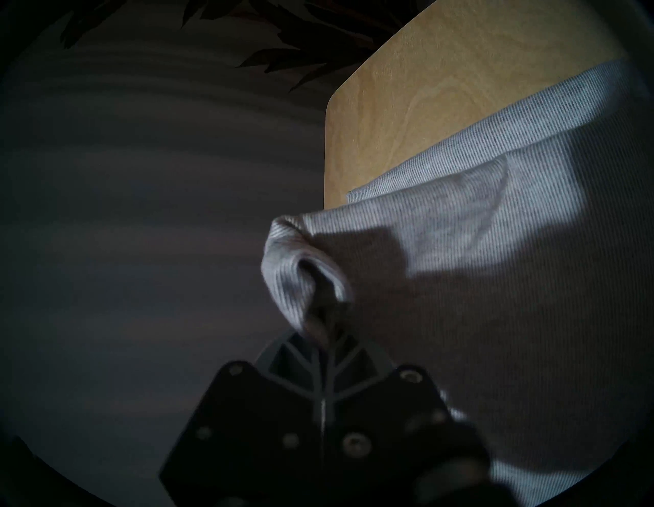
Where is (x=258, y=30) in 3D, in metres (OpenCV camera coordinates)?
(-0.229, -0.775, 0.751)

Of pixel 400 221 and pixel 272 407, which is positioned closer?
pixel 272 407

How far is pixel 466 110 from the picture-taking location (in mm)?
132

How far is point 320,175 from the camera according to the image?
84.0 cm

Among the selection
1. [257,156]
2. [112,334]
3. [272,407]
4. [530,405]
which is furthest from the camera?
[257,156]

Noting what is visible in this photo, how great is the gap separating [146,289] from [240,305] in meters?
0.25

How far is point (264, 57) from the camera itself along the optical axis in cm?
65.7

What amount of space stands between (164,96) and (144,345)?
2.246 ft

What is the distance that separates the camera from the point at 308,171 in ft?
2.69

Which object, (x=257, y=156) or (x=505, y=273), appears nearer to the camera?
(x=505, y=273)

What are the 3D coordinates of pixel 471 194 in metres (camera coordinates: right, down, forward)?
(0.065, -0.025, 0.104)

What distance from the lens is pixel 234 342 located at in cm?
68.9

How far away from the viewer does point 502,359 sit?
3.63 inches

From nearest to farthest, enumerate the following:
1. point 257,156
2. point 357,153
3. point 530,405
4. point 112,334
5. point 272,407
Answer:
point 272,407
point 530,405
point 357,153
point 112,334
point 257,156

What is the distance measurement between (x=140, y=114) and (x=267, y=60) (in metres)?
0.39

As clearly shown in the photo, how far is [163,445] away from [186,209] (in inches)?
26.29

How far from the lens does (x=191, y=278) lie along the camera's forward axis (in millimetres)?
641

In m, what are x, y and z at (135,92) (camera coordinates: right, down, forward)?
(-0.531, -0.448, 0.583)

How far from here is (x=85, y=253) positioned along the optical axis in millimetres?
524

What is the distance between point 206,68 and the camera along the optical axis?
0.68 meters

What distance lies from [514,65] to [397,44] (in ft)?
0.37

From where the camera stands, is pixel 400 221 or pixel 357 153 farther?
pixel 357 153

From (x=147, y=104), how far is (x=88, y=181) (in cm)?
26.6
